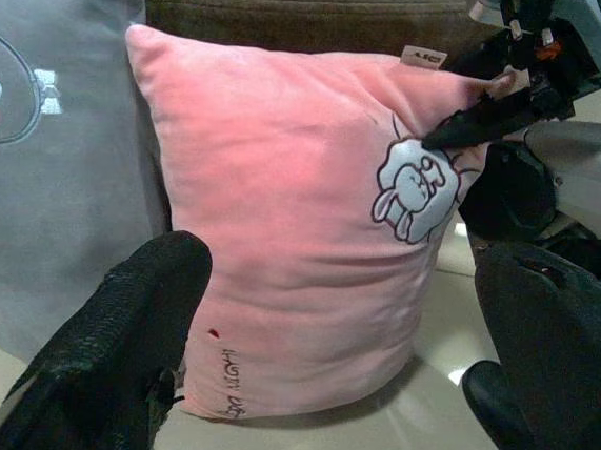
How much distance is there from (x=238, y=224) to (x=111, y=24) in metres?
0.159

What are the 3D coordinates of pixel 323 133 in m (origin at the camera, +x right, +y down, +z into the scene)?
(0.016, -0.062, 0.291)

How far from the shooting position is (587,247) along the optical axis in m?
0.324

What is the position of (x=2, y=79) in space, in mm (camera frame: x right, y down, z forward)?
(-194, -95, 279)

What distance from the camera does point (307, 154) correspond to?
0.958 feet

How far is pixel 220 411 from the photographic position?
1.417 ft

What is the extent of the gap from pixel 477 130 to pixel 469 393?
1.110 feet

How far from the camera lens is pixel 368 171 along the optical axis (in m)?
0.299

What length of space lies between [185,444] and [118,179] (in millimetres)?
302

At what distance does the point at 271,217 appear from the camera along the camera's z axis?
306 mm

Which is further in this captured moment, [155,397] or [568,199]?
[568,199]

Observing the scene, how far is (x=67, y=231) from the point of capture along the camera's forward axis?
31.9cm

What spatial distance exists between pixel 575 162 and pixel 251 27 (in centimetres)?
25.8

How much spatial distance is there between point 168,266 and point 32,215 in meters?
0.284

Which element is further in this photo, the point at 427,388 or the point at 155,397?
the point at 427,388

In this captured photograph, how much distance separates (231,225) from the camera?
1.035 ft

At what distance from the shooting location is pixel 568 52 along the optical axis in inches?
8.94

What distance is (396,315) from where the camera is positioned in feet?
1.203

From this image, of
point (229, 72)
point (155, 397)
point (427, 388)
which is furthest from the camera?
point (427, 388)

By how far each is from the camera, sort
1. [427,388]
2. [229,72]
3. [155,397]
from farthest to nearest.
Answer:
[427,388] > [229,72] > [155,397]

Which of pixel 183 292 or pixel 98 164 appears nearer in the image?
pixel 183 292

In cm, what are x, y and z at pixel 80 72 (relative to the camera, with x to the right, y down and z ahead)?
(-14.6, -10.2, 28.5)

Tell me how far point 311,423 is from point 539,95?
39.2 cm
